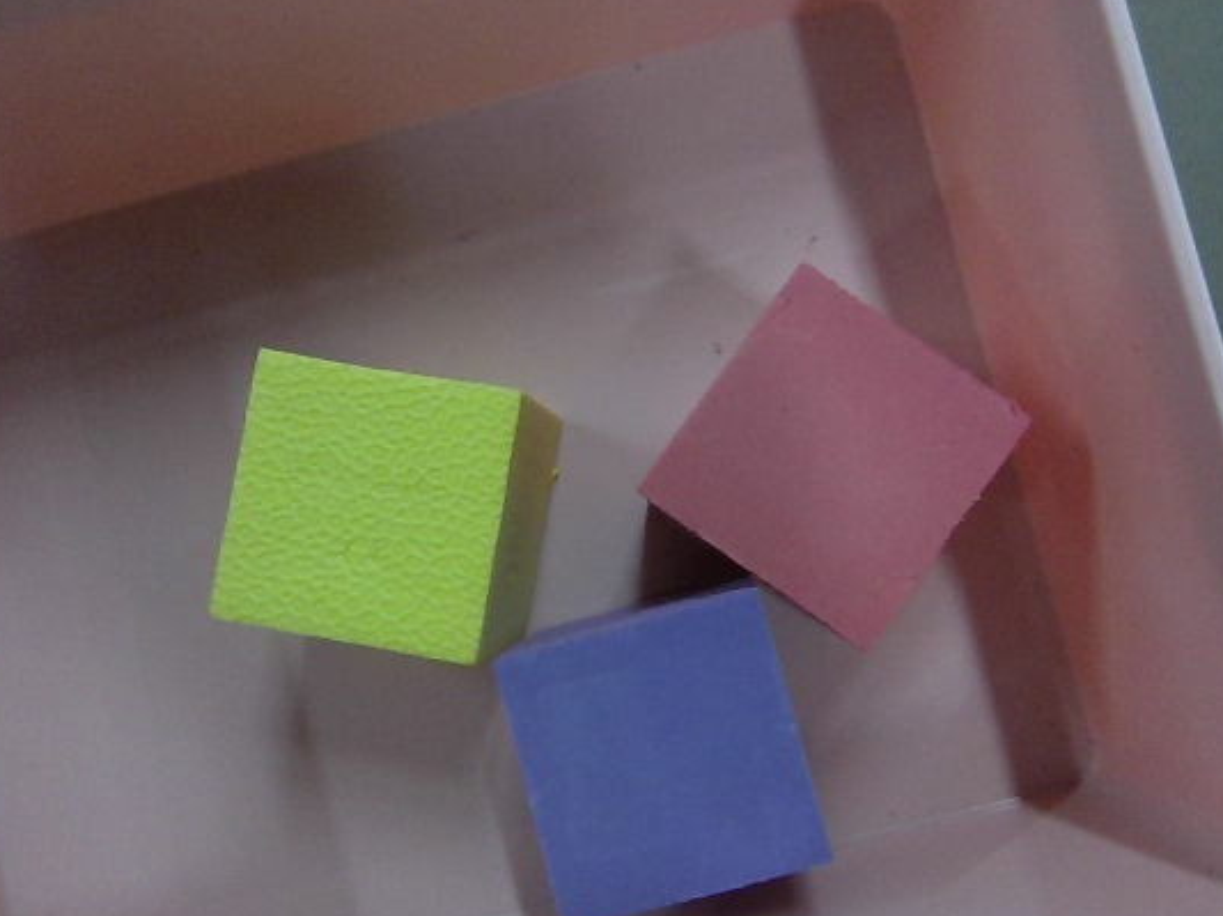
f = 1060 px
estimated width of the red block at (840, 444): 6cm
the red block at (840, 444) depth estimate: 24cm
